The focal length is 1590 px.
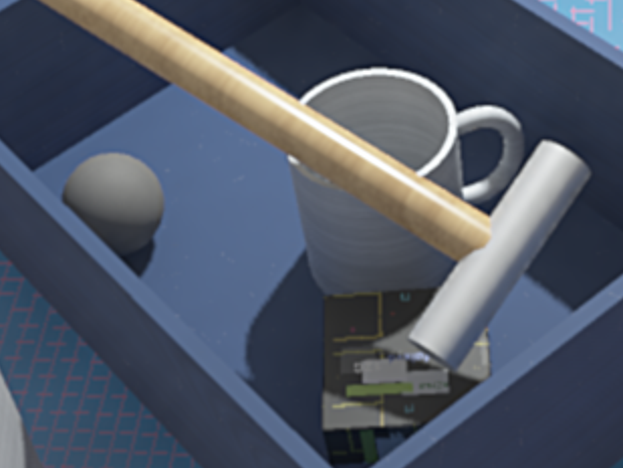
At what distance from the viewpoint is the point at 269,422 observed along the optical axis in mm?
650

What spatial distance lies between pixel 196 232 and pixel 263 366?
0.342 ft

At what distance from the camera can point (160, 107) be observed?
3.144 ft

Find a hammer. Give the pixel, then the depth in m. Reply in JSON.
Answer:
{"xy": [343, 158], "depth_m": 0.742}

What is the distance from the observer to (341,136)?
74.7cm

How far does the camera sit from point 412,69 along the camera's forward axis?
3.064 feet

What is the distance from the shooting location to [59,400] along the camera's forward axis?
2.704ft

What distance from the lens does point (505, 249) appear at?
71.5cm

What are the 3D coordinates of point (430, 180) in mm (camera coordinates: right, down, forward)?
(57, -26, 769)

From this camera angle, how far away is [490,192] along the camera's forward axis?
84.2 cm

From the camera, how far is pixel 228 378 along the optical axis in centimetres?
66.8

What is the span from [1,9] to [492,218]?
306 mm

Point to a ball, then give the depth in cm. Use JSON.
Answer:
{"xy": [115, 200], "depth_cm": 84.2}

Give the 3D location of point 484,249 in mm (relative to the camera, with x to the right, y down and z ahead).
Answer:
(78, 7, 717)

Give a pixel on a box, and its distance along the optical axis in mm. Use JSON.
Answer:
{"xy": [386, 374], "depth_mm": 766}
